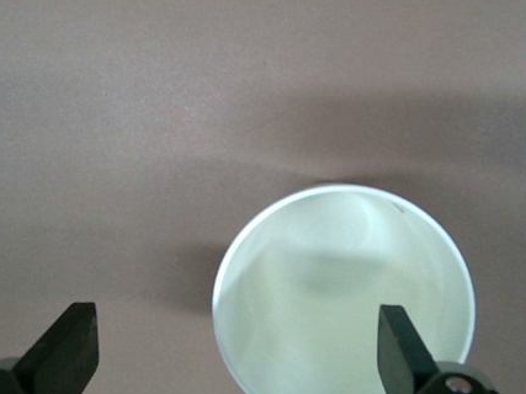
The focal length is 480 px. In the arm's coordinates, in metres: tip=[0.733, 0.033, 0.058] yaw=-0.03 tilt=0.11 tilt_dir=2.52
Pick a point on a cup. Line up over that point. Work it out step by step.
Cup: at (306, 277)
Where the gripper would land: (237, 331)
Gap right in the picture: about 0.023 m
Gap up in the picture: about 0.003 m
Picture right, in the arm's axes = (cos(yaw), sin(yaw)) = (cos(-0.03), sin(-0.03)) = (1.000, -0.030)
Picture up, in the arm's axes = (-sin(yaw), cos(yaw)) = (0.030, 1.000)
Move = gap right * picture right + gap up * picture up = 0.023 * (1.000, -0.030) + 0.003 * (0.030, 1.000) = (0.023, 0.002) m
Goal = tip + move = (0.733, 0.033) + (0.023, 0.002) = (0.756, 0.035) m
Distance to move = sqrt(0.023^2 + 0.002^2) = 0.023 m
Already lined up (within 0.02 m)? 0.023 >= 0.02, so no
